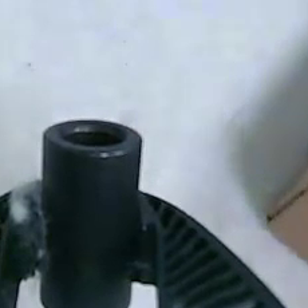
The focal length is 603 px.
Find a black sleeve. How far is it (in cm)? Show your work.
Pixel: (91, 212)
Edges: (44, 223), (142, 223)
Size in pixels = 142 − 44 = 98 px
Actual size ≈ 2.0 cm
Distance = focal length × actual size / size in pixels = 603 × 2.0 / 98 = 12.3 cm
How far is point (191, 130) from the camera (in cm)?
21.6
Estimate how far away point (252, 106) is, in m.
0.23
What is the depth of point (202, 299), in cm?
9.6
